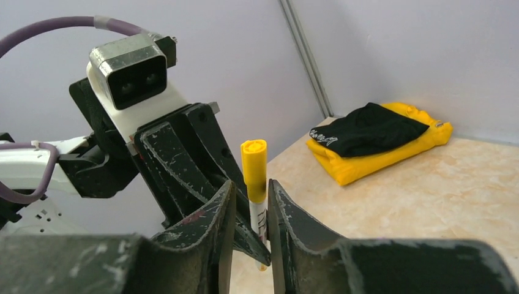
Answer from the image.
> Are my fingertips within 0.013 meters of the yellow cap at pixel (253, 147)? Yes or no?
No.
